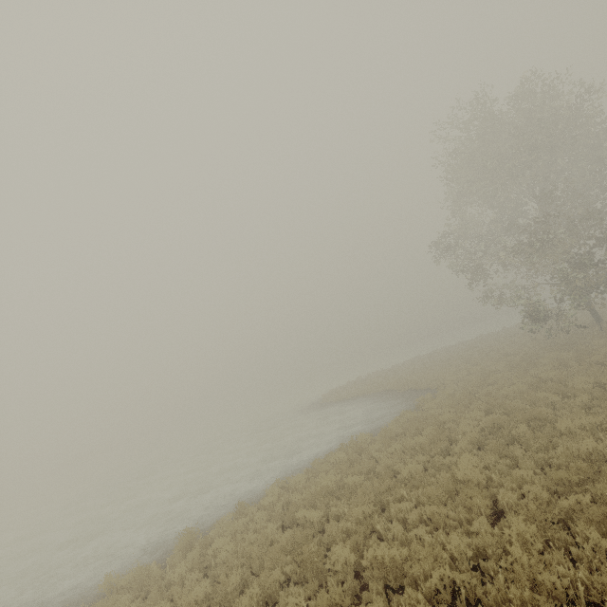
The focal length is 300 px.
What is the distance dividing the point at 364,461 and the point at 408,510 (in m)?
4.19

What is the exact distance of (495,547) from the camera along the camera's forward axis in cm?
558

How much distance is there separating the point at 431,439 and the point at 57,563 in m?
16.3

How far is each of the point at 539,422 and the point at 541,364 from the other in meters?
8.65

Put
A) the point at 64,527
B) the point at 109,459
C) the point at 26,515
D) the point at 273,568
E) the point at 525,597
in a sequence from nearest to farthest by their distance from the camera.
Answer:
the point at 525,597, the point at 273,568, the point at 64,527, the point at 26,515, the point at 109,459

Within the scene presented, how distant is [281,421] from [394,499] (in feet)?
69.4

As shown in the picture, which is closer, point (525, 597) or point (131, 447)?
point (525, 597)

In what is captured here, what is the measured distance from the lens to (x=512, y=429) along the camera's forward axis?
10.2 metres

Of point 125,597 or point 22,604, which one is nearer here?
point 125,597

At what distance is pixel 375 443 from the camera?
13.3 metres

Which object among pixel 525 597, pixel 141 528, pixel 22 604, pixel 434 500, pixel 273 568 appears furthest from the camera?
pixel 141 528

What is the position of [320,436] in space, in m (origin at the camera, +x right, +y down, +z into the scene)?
(1.02, 8.22, 18.72)

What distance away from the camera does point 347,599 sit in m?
5.29

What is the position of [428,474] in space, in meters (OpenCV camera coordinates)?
(3.79, 5.20, 9.21)

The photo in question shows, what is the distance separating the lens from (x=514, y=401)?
12.6 m

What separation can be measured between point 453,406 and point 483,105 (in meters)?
20.1

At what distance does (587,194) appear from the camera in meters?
20.2

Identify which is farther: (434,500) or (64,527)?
(64,527)

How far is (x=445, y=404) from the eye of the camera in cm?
1460

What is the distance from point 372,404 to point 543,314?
12321mm

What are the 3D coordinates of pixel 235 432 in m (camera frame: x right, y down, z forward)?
(-6.87, 13.12, 30.75)

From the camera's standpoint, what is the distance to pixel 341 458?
1201cm

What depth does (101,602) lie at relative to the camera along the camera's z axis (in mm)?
8047
